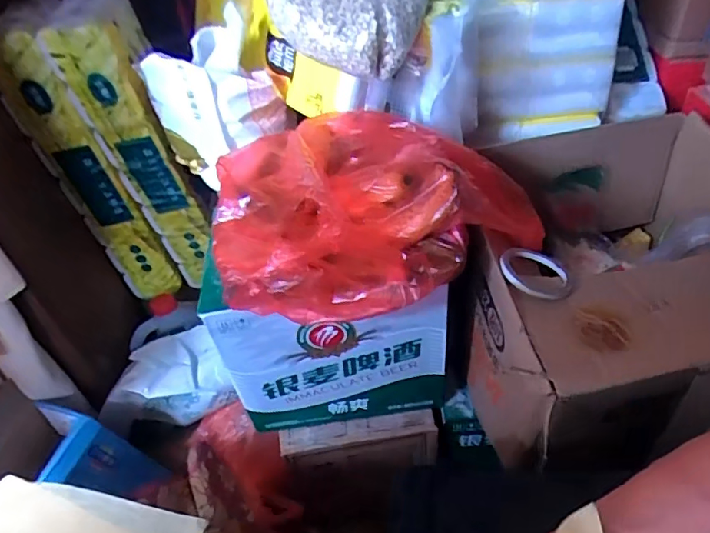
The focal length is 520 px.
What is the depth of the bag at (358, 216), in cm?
61.2
